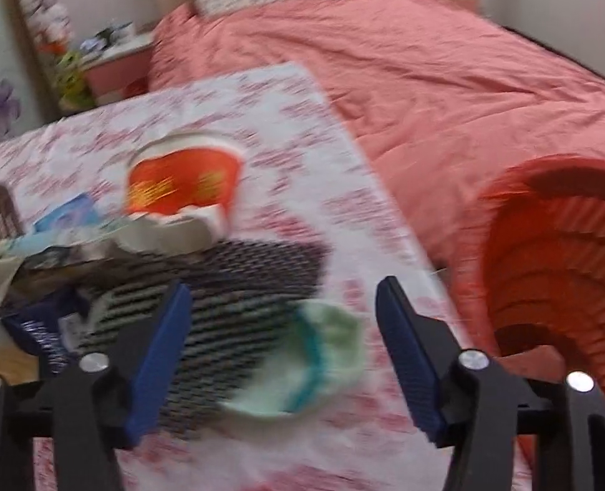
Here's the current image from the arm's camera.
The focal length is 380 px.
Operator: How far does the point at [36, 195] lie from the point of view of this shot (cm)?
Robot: 30.1 centimetres.
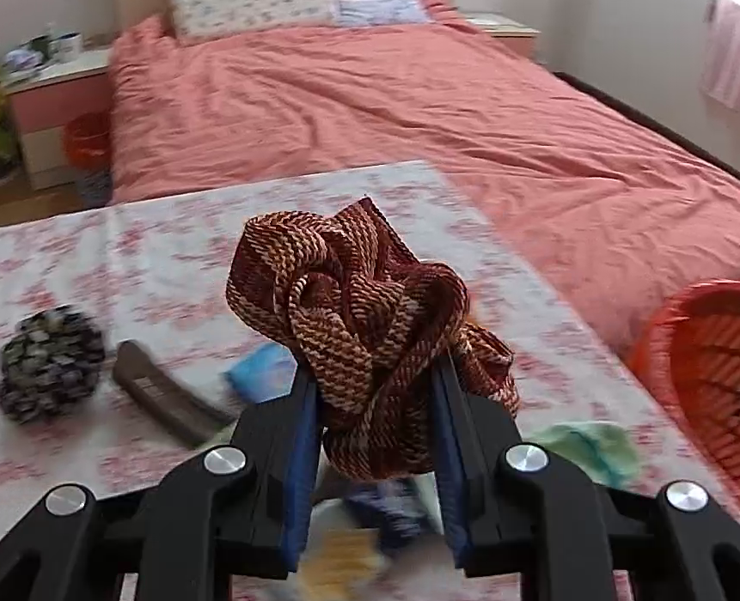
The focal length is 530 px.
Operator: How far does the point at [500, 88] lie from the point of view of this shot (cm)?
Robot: 152.9 centimetres.
